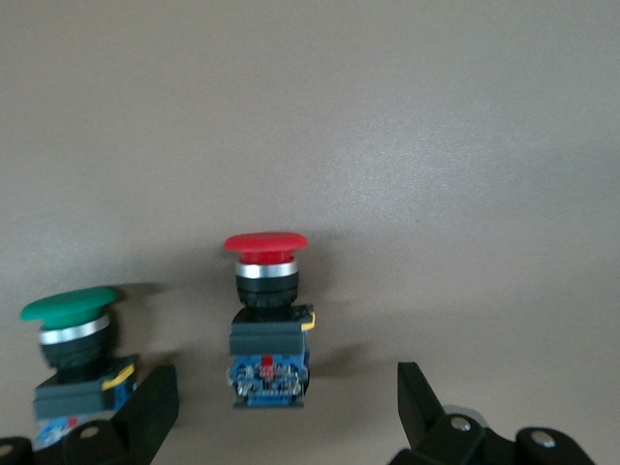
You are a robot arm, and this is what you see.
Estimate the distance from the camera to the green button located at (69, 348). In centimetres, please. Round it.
About 17cm.
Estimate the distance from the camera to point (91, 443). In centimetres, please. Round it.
About 10cm.
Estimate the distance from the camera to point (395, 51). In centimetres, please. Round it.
About 19cm.
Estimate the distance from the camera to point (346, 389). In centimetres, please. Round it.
About 20cm.
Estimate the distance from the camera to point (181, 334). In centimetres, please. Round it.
About 20cm.
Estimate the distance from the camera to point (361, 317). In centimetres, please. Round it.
About 20cm.
